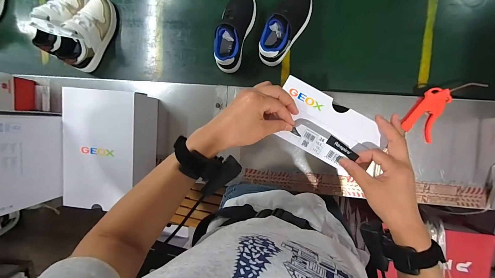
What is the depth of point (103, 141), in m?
0.55
